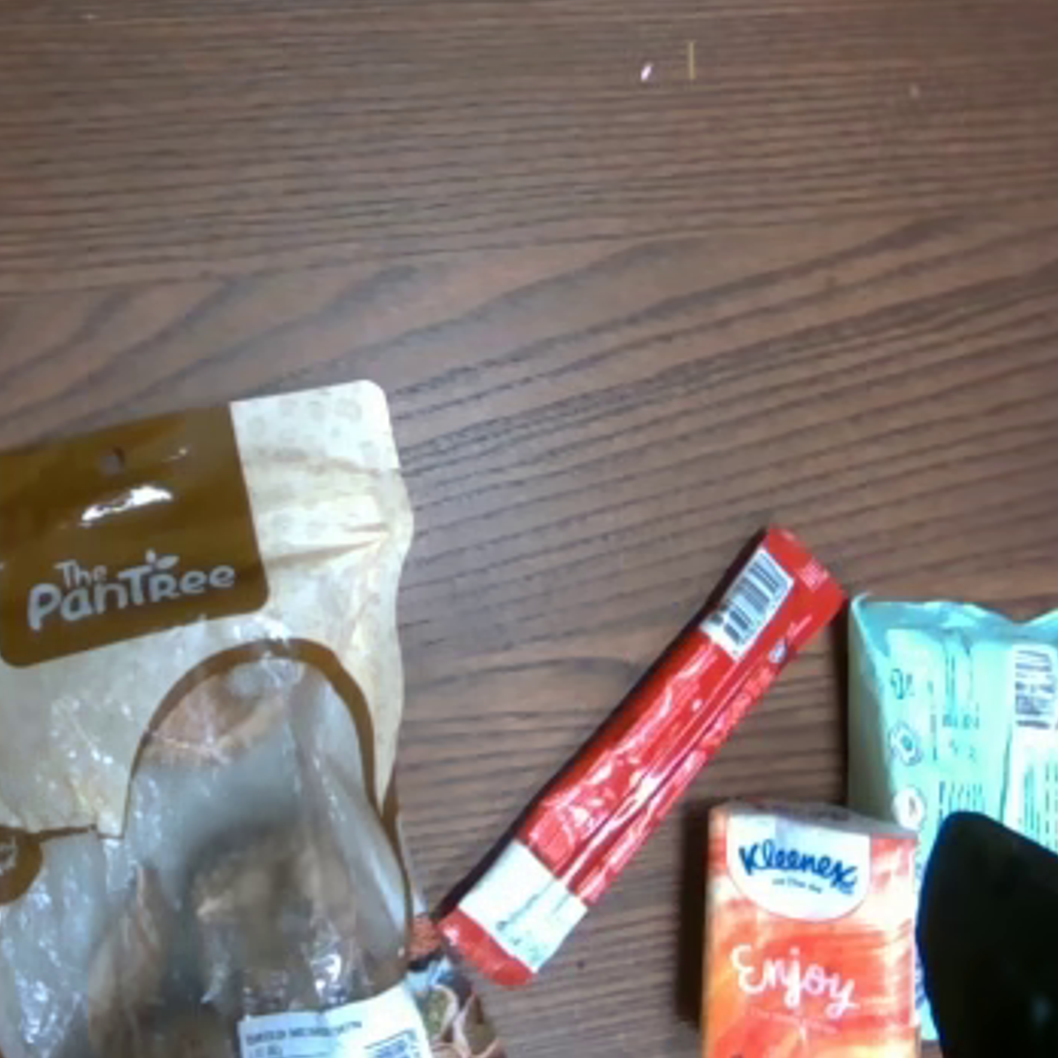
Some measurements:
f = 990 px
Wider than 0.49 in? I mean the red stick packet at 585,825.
Yes
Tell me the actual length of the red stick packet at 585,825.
~6.2 in
